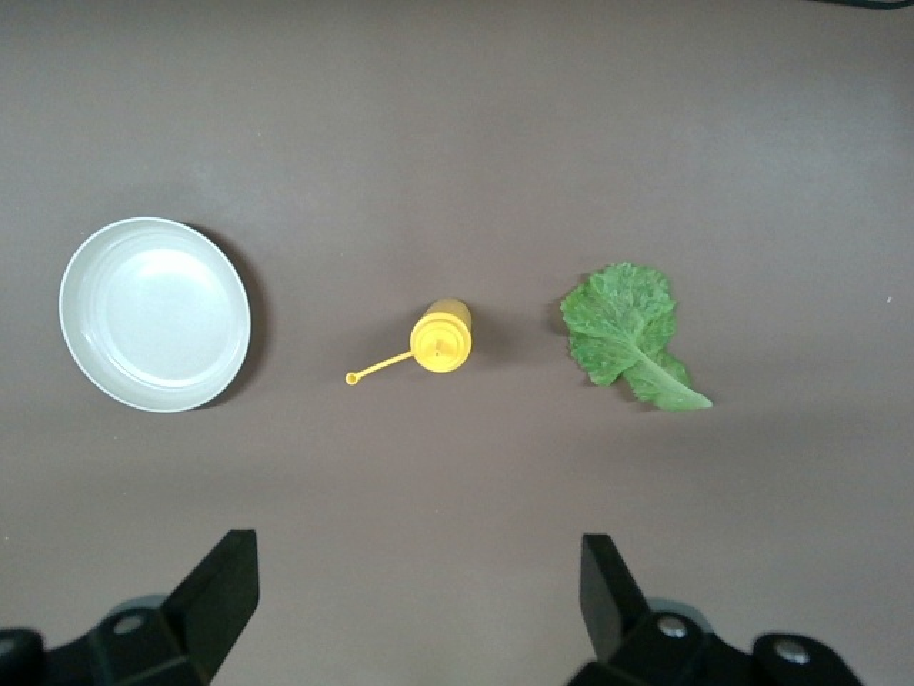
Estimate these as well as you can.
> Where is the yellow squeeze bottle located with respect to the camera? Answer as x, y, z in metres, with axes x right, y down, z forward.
[-0.016, -0.005, 0.420]
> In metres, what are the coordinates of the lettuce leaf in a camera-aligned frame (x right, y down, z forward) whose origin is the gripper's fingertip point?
[0.168, -0.087, 0.380]
